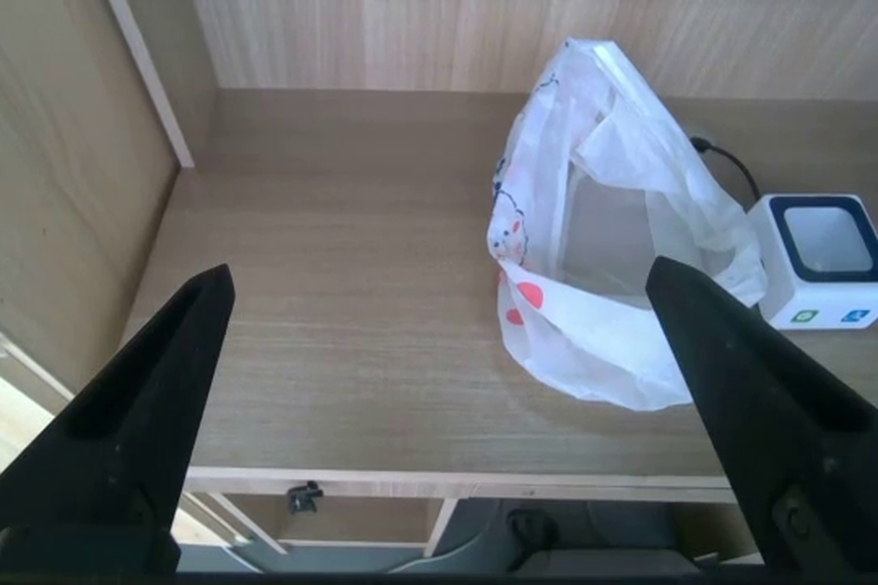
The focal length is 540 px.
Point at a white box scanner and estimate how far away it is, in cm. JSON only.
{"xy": [834, 286], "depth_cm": 44.3}
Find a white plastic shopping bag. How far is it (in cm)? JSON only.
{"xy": [610, 200], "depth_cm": 56.1}
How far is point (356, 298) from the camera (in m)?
0.496
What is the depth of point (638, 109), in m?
0.511
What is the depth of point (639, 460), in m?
0.416
